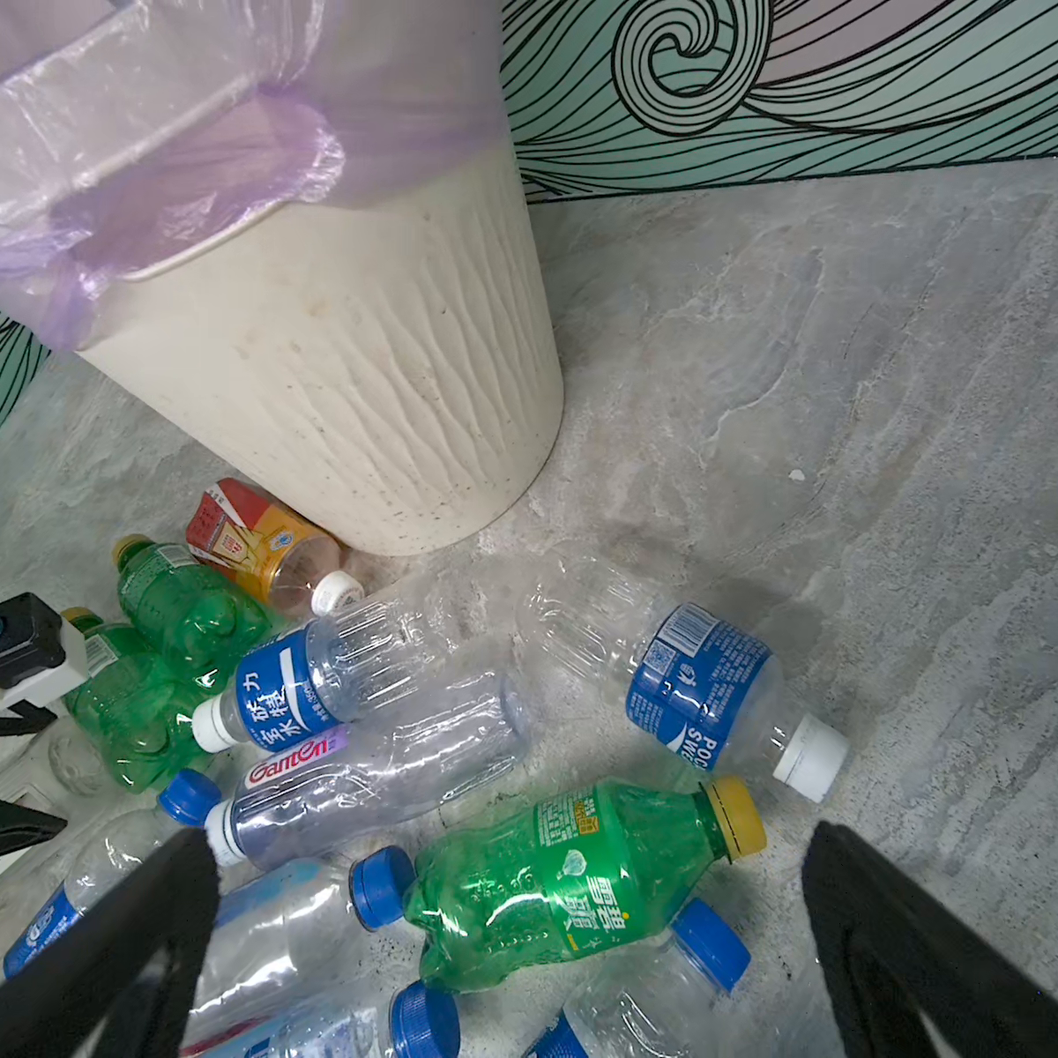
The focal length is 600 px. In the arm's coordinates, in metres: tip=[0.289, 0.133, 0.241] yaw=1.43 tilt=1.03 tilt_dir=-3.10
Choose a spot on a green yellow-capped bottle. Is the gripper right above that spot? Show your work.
Green yellow-capped bottle: pixel (561, 880)
Spot straight below the gripper: (623, 882)
Error right in the image ≈ -0.025 m
Error up in the image ≈ 0.001 m
Image right, in the arm's axes = (cos(yaw), sin(yaw)) = (cos(1.43), sin(1.43)) = (0.140, 0.990)
Image up, in the arm's axes = (-sin(yaw), cos(yaw)) = (-0.990, 0.140)
Move = error right × image right + error up × image up = -0.025 × (0.140, 0.990) + 0.001 × (-0.990, 0.140) = (-0.004, -0.025) m
New position = tip + move = (0.289, 0.133) + (-0.004, -0.025) = (0.285, 0.108) m
Distance to move = √((-0.004)² + (-0.025)²) = 0.025 m
Lined up (within 0.02 m)? 0.025 ≥ 0.02, so no
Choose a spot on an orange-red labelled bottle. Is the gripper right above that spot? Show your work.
Orange-red labelled bottle: pixel (250, 540)
Spot straight below the gripper: (623, 882)
Error right in the image ≈ -0.221 m
Error up in the image ≈ 0.183 m
Image right, in the arm's axes = (cos(yaw), sin(yaw)) = (cos(1.43), sin(1.43)) = (0.140, 0.990)
Image up, in the arm's axes = (-sin(yaw), cos(yaw)) = (-0.990, 0.140)
Move = error right × image right + error up × image up = -0.221 × (0.140, 0.990) + 0.183 × (-0.990, 0.140) = (-0.212, -0.193) m
New position = tip + move = (0.289, 0.133) + (-0.212, -0.193) = (0.077, -0.060) m
Distance to move = √((-0.212)² + (-0.193)²) = 0.287 m
Lined up (within 0.02 m)? 0.287 ≥ 0.02, so no
